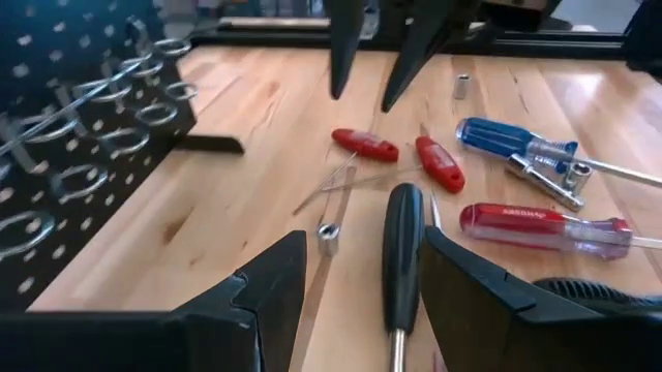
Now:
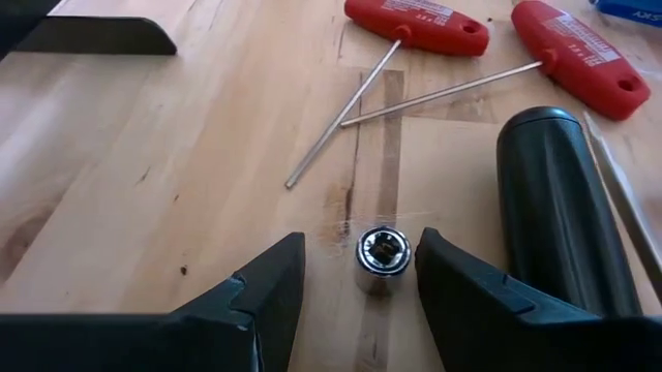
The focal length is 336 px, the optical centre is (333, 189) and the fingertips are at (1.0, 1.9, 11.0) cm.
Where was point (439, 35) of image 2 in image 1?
[374, 151]
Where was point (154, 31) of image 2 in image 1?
[236, 143]
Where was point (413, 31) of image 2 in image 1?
[362, 148]
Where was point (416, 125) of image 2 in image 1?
[357, 192]
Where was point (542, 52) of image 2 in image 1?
[423, 161]
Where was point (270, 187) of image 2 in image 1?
[286, 214]
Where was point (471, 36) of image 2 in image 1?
[390, 152]
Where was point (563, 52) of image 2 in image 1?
[430, 161]
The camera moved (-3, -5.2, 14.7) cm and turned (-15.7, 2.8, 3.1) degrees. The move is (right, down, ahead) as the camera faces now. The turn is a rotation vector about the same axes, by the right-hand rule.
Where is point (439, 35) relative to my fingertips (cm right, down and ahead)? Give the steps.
Same point in image 1: (374, 151)
Lens distortion: small
Without the rotation = (374, 151) rotated by (15.7, -2.8, -3.1) degrees = (355, 51)
Shift in x = 355 - 439 = -84 px
Pixels from centre = 355 - 333 = 22 px
Depth = (focal length · move right - pixels from centre · move ahead) / shift = (336 · (-3) - 22 · 14.7) / (-84) = (-1008 - 323.4) / (-84) = -1331.4 / (-84) = 15.9 cm
Right of the camera = (x - centre x) · depth / focal length = (439 - 333) · 15.9 / 336 = 5.0 cm
Down from the camera = (y - centre y) · depth / focal length = (35 - 189) · 15.9 / 336 = -7.3 cm
From the fingertips = (right, down, depth) - fingertips = (5.0, -7.3, 15.9) - (1.0, 1.9, 11.0) = (4.0, -9.2, 4.9) cm
Is that point where the fingertips would close? no
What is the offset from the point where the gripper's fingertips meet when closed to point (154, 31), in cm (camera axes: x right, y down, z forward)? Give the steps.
Same point in image 1: (236, 143)
Lens distortion: small
Without the rotation = (236, 143) rotated by (15.7, -2.8, -3.1) degrees = (204, 48)
Shift in x = 204 - 154 = 50 px
Pixels from centre = 204 - 333 = -129 px
Depth = (focal length · move right - pixels from centre · move ahead) / shift = (336 · (-3) - (-129) · 14.7) / 50 = (-1008 - (-1896.3)) / 50 = 888.3 / 50 = 17.8 cm
Right of the camera ≈ -9.6 cm
Down from the camera ≈ -8.5 cm
From the fingertips = (right, down, depth) - fingertips = (-9.6, -8.5, 17.8) - (1.0, 1.9, 11.0) = (-10.6, -10.4, 6.8) cm
Is that point where the fingertips would close? no
